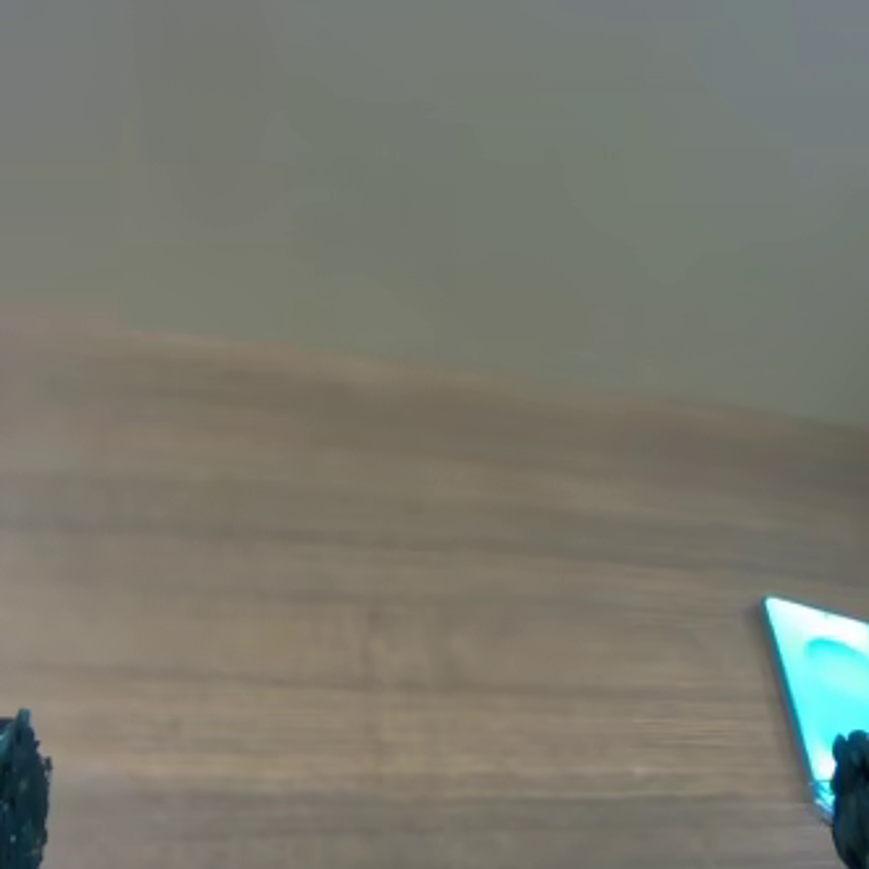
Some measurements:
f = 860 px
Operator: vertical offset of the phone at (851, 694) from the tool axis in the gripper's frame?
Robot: 20.0 centimetres down
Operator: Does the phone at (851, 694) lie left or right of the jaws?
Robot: right
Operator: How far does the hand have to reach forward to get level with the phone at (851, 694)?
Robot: around 24.4 centimetres
